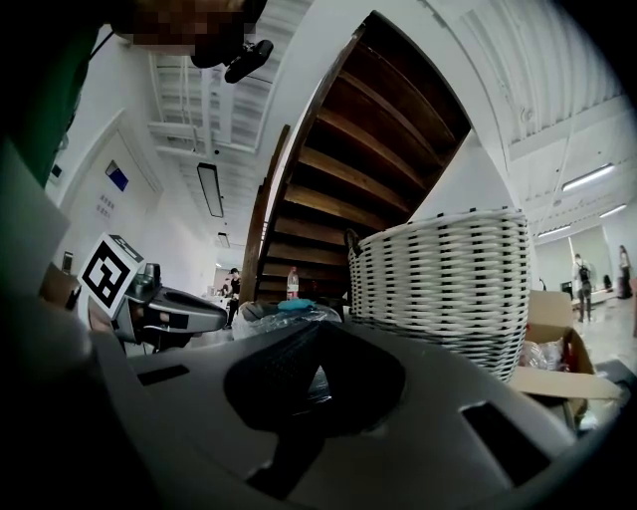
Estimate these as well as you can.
Depth-wise, the spot at pixel 195,240 exceeds the spot at pixel 458,274 by 295.4 cm.
The nearer to the camera, of the spot at pixel 451,281 and the spot at pixel 305,303, is the spot at pixel 451,281.
Relative to the camera, the spot at pixel 387,123 sits at a depth of 79.0 cm.
The distance from the camera to the spot at pixel 447,187 is 106.3 cm.
The distance between the camera and the spot at pixel 354,124 comes out to 83.1 cm.
